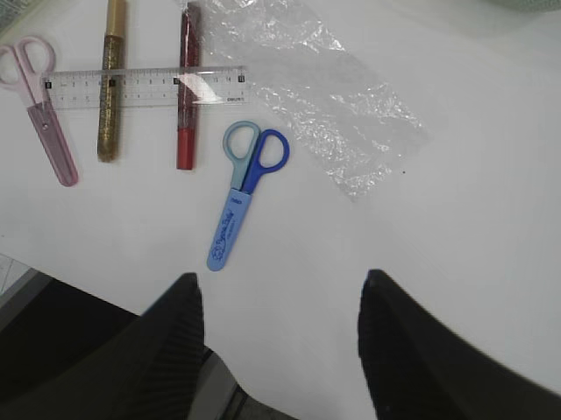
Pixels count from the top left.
how far away is the blue scissors at (250, 175) from the camera in this shot
(Unit: metres) 0.341
Checking: how far is the spot at pixel (132, 213) from my camera right now (metres)? 0.354
Report the depth value at the spot at pixel (31, 88). (Unit: metres) 0.351
Looking at this photo, what's the depth of the spot at pixel (31, 258) (metres)? 0.361
Depth estimate for the spot at pixel (224, 265), please. (Unit: metres) 0.353
